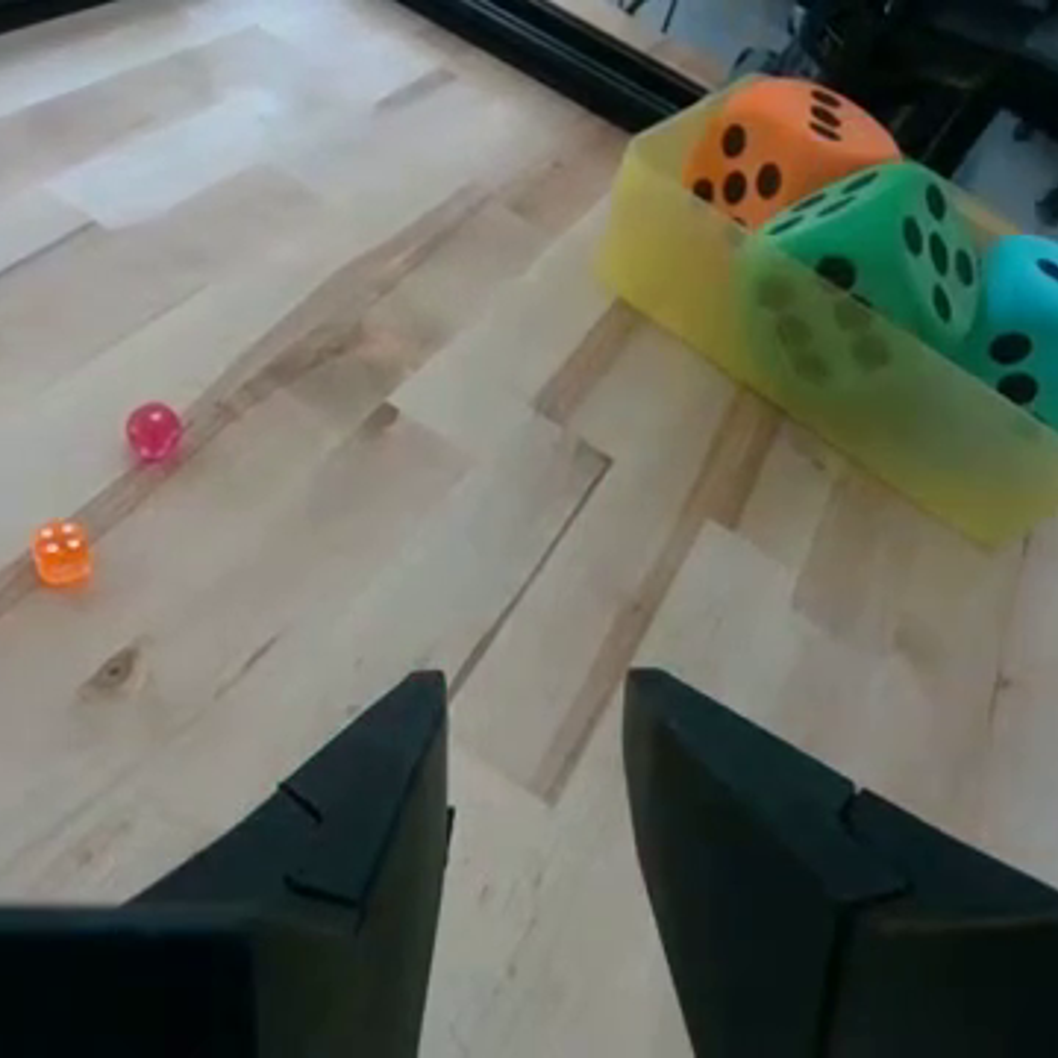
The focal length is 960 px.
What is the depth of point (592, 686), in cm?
32.0
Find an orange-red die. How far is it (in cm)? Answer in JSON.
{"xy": [794, 136], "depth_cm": 45.5}
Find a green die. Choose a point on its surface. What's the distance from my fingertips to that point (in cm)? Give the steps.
Where the fingertips would meet: pixel (543, 705), depth ~ 11.0 cm
Green die: pixel (874, 233), depth ~ 39.4 cm
Forward = object depth - fingertip depth = 39.4 - 11.0 = 28.4 cm
Right of the fingertips ~ 16.4 cm
Down from the fingertips ~ -14.6 cm
Straight-line distance = sqrt(forward**2 + right**2 + down**2) = sqrt(28.4**2 + 16.4**2 + (-14.6)**2) = 35.9 cm
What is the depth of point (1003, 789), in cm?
34.6
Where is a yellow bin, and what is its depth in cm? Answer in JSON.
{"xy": [927, 427], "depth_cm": 40.6}
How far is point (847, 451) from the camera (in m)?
0.437
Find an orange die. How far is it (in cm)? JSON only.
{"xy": [66, 556], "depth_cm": 28.1}
